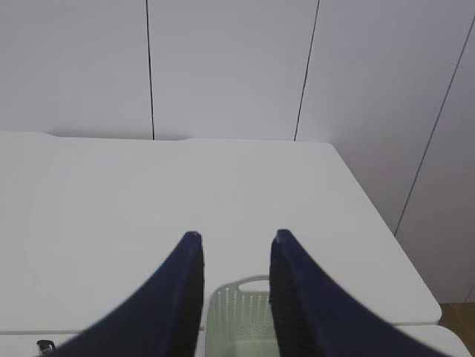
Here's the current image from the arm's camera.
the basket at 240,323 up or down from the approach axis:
down
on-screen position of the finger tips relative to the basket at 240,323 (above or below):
above
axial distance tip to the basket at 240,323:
10.1 in
